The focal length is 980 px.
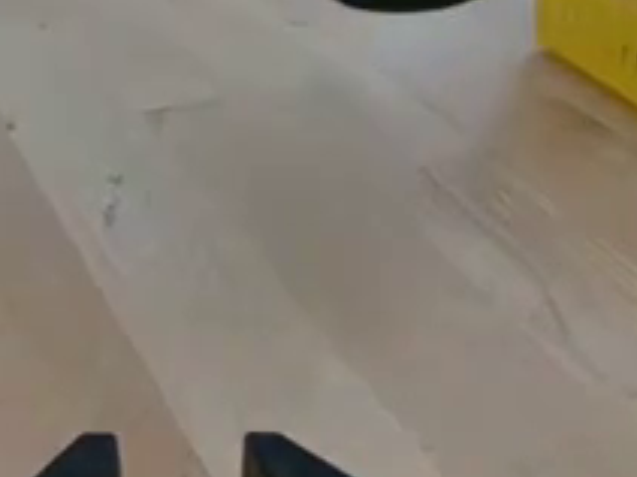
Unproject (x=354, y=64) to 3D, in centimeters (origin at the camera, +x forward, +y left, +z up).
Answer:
(38.1, -1.1, 6.4)

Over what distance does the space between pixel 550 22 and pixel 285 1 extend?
0.11 metres

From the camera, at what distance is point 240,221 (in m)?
0.29

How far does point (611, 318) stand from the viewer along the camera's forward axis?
10.71 inches

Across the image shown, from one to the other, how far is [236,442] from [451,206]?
4.69 inches

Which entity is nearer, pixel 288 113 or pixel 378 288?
pixel 378 288

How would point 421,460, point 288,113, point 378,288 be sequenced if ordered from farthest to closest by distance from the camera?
point 288,113
point 378,288
point 421,460

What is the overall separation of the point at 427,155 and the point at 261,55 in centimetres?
8.7

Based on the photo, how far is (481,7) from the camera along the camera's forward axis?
436mm

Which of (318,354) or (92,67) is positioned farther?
(92,67)

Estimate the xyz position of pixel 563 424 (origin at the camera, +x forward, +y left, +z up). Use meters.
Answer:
(0.238, -0.053, -0.042)

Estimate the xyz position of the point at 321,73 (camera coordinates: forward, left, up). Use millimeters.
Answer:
(374, 1, 60)

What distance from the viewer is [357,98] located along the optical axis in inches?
14.19

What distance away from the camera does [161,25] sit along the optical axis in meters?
0.40

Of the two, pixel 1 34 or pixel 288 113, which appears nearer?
pixel 288 113

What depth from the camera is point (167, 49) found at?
0.38m

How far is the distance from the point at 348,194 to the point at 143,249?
69mm

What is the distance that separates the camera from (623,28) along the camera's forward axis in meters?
0.36

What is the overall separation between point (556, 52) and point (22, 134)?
0.20 metres

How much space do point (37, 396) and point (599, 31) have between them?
24.4cm

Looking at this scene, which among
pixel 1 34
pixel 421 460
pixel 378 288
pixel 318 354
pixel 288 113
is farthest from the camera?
pixel 1 34

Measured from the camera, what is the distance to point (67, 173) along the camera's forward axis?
0.30 m

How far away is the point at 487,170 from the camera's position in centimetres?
32.7
